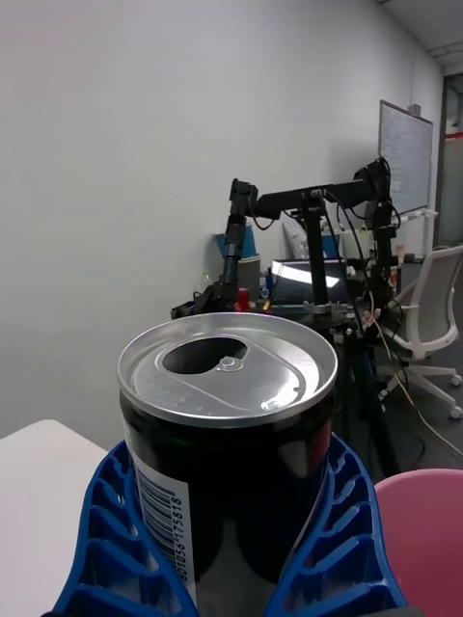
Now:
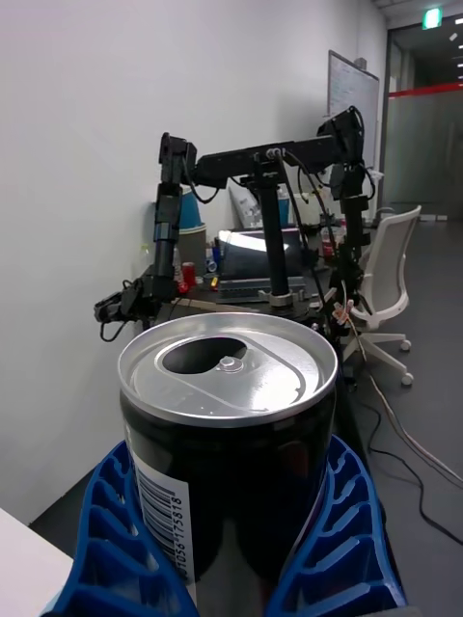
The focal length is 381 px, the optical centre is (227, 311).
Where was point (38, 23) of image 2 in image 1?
[134, 94]
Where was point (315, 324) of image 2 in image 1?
[349, 329]
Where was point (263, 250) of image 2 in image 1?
[310, 279]
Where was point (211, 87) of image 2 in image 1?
[270, 136]
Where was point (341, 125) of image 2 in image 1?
[372, 172]
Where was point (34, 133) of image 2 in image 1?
[124, 177]
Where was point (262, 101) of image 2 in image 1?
[316, 147]
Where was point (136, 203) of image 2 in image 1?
[200, 235]
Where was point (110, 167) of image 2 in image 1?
[181, 204]
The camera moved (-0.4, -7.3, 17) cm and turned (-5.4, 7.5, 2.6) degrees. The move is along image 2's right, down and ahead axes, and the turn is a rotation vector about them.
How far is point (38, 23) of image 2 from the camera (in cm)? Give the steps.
Same point in image 1: (134, 94)
Lens distortion: too large to triangulate
Estimated depth ≈ 120.4 cm
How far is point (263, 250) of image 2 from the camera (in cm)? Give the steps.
Same point in image 1: (310, 279)
Lens distortion: small
Corrected for the turn = (310, 279) rotated by (5.4, -7.5, -2.6) degrees = (257, 241)
Parallax in y = 241 - 250 = -9 px, too small to triangulate
Estimated depth ≈ 167.9 cm
